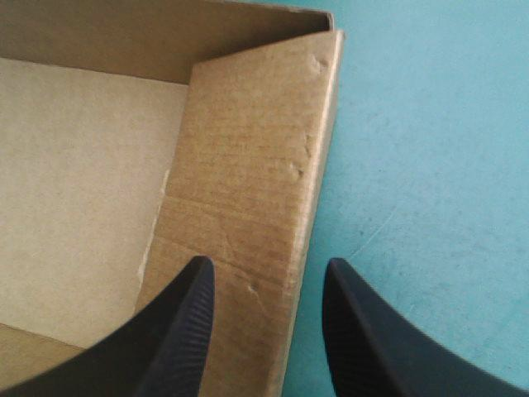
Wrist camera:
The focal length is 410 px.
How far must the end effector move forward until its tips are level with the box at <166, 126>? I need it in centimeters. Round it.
16 centimeters
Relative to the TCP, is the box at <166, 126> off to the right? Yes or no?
No
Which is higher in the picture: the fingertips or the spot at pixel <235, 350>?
The fingertips
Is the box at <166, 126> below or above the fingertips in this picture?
Above
